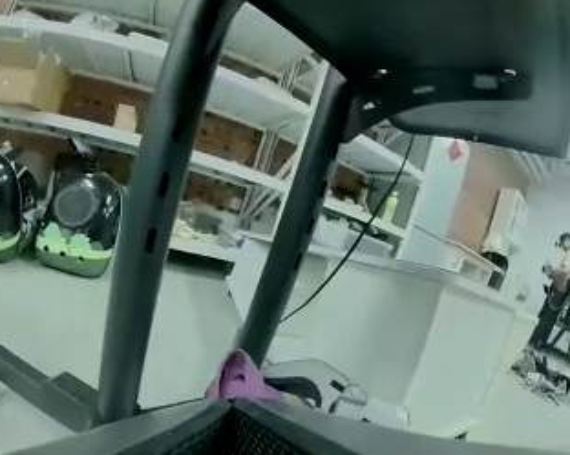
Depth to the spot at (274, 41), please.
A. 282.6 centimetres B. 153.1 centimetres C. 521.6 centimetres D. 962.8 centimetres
B
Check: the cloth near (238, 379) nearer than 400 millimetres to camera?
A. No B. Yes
B
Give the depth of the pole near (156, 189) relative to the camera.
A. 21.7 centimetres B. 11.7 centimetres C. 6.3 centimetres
A
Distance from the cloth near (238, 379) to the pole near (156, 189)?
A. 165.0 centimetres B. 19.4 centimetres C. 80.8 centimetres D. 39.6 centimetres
B
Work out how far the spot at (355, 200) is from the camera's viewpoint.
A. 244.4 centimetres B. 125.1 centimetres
A
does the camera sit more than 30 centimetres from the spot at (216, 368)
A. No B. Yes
B
